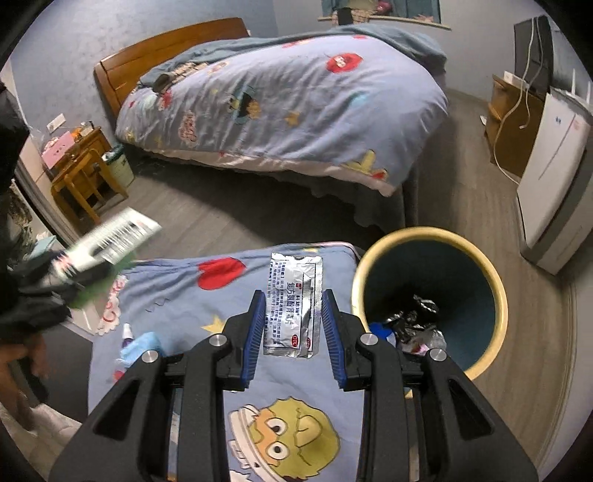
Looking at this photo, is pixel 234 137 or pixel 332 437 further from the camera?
pixel 234 137

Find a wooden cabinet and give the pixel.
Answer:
(507, 123)

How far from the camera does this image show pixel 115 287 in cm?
39.7

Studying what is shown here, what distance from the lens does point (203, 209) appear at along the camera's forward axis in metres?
0.894

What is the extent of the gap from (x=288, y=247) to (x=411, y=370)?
33.5cm

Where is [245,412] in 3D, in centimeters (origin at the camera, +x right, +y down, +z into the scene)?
(-6.4, 22.6, 23.9)

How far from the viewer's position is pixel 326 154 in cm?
38.0

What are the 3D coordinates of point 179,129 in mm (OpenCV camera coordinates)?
(-469, -469, 772)

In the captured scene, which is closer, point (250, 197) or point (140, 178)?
point (250, 197)

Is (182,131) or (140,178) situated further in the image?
(140,178)

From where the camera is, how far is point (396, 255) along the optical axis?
1.160 feet

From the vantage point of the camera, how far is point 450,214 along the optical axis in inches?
26.89

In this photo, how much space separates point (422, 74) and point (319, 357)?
512 mm

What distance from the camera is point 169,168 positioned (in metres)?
1.231

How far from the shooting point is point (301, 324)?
11.7 cm

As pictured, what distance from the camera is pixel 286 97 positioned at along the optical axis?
1.482 feet

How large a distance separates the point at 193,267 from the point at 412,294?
0.438 meters

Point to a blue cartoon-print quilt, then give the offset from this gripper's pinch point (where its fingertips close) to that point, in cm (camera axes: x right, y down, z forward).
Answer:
(289, 103), offset (-1.1, -35.6, 32.2)

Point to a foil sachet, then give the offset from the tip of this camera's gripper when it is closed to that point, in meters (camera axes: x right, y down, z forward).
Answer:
(293,304), offset (-0.001, -0.003, -0.009)

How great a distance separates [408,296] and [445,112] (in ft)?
1.208
